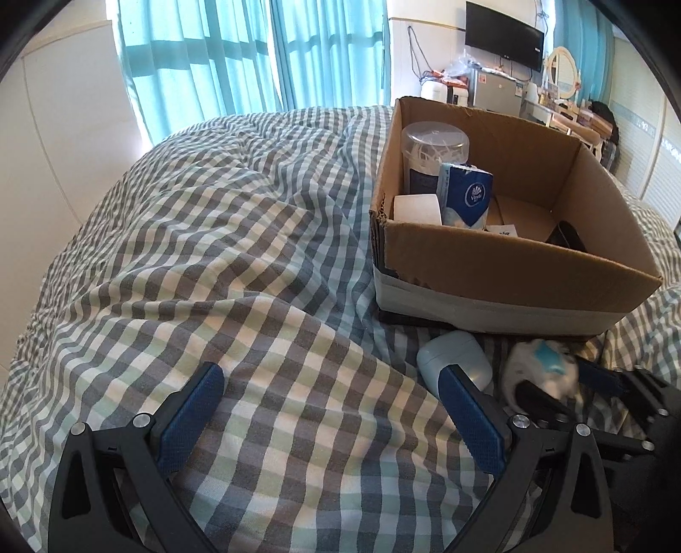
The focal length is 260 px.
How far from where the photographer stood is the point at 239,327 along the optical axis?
124mm

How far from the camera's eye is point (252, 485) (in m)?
0.072

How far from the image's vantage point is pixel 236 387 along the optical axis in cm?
9.7

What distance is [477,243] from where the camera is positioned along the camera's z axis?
101 mm

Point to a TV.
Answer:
(504, 36)

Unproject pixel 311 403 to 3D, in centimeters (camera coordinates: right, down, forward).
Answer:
(-0.9, 5.1, 11.1)

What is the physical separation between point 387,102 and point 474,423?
7.748 ft

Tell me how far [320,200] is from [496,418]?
0.772ft

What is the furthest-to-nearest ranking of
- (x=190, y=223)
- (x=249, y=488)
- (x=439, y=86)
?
(x=439, y=86) → (x=190, y=223) → (x=249, y=488)

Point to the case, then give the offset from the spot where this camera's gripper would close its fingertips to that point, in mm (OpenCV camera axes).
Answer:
(453, 357), offset (81, 8, 24)

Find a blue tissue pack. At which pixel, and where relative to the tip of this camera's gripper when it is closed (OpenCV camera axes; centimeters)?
(466,196), offset (10.4, -10.8, 4.1)

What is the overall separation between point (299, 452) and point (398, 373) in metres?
0.081

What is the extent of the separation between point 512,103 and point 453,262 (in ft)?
6.855

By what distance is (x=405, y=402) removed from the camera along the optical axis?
14.2 cm

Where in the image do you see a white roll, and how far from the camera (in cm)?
(417, 209), 15.3 cm

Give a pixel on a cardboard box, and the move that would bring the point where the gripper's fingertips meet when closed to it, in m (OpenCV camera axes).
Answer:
[502, 264], offset (0.082, -0.048, -0.026)

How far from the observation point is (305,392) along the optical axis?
0.114 m

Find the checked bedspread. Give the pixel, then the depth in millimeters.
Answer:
[212,238], 151 millimeters

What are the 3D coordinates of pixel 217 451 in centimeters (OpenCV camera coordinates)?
(-4.1, 5.9, 7.6)

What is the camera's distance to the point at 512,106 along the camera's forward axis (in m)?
1.168

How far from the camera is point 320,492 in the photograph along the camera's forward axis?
0.082m

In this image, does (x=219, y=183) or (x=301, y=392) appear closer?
(x=301, y=392)

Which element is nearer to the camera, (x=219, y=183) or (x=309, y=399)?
(x=309, y=399)
